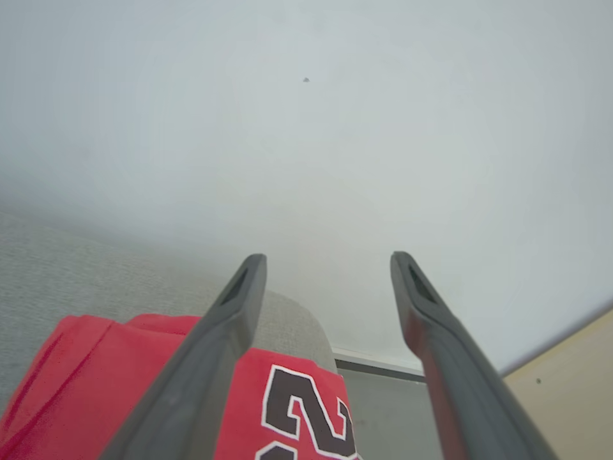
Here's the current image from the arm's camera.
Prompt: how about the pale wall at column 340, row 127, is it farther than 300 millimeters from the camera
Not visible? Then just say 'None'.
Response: Yes.

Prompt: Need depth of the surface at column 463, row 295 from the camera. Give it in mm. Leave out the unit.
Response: 603

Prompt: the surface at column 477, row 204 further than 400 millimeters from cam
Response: Yes.

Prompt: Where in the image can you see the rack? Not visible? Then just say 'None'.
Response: None

